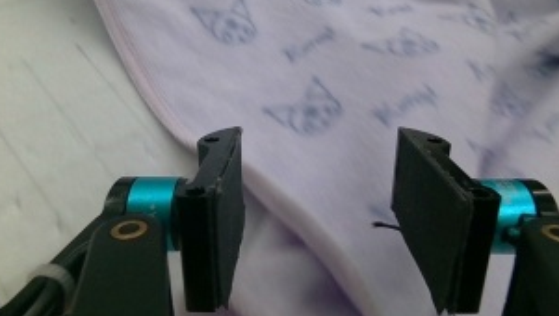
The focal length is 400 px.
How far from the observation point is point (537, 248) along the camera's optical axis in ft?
0.212

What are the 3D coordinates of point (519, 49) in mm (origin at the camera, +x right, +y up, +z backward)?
(143, 65, -236)

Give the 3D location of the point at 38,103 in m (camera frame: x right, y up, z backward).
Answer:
(-0.084, 0.019, -0.140)

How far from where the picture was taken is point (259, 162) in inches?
5.46

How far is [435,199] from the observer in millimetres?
84

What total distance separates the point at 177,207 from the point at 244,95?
3.87 inches

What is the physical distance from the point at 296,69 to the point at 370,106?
0.120 ft

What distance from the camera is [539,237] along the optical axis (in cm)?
6.7

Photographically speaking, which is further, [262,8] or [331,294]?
[262,8]

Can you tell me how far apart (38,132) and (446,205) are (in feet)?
0.417

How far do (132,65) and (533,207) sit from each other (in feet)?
0.462

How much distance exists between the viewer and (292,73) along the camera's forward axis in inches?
6.96

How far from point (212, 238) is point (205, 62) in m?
0.111

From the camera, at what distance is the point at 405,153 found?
9.9 centimetres

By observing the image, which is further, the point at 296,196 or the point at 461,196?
the point at 296,196

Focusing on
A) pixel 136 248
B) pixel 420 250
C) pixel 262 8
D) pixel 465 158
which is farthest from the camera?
pixel 262 8

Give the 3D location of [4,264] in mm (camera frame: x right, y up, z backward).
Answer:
(-75, -29, -111)

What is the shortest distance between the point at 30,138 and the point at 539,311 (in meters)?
0.143

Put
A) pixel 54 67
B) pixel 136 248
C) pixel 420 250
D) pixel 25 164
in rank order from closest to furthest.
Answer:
pixel 136 248, pixel 420 250, pixel 25 164, pixel 54 67

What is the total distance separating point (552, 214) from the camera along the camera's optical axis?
2.97 inches

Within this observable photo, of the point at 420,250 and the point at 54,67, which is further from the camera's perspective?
the point at 54,67

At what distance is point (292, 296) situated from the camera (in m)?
0.106

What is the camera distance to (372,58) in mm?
188
